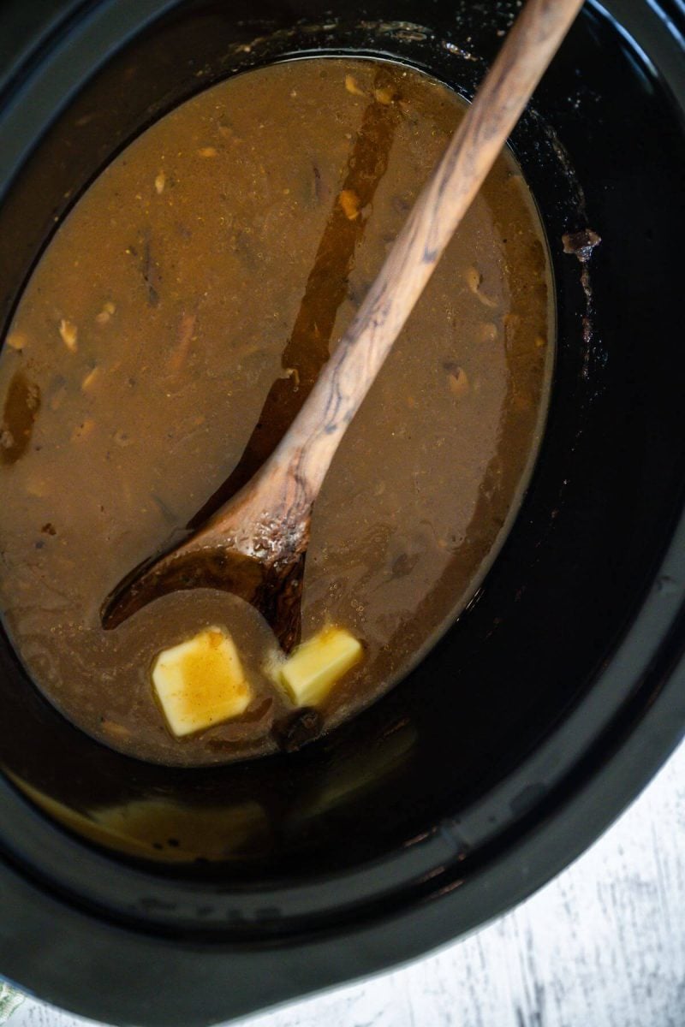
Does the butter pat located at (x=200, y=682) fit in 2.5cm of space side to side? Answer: No.
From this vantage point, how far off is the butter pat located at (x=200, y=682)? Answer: 52.8cm.
